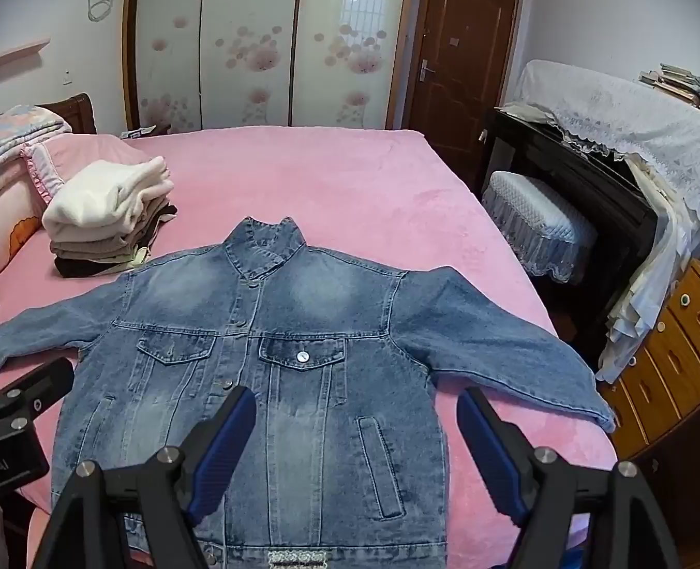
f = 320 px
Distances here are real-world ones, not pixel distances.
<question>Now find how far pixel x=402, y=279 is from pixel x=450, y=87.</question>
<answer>2.65 meters</answer>
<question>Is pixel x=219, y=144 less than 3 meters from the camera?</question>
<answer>yes</answer>
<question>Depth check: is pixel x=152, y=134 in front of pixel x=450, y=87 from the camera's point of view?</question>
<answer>yes</answer>
